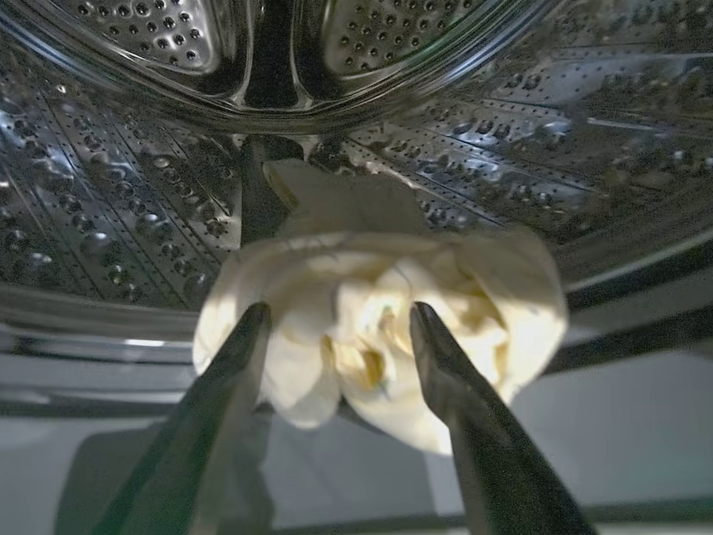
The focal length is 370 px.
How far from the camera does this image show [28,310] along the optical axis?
0.458ft

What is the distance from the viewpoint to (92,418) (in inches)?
5.63

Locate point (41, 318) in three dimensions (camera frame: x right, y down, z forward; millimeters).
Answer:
(-131, 21, 142)

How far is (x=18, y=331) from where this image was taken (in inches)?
5.35

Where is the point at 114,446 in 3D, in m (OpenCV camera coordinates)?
(-0.097, 0.072, 0.141)

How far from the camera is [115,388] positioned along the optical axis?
15.2 centimetres

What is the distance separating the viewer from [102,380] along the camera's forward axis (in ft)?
0.494

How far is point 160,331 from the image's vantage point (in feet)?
0.549

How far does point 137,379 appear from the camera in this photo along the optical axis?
158 millimetres

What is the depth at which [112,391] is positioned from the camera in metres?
0.151

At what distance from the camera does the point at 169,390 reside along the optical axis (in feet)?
0.533
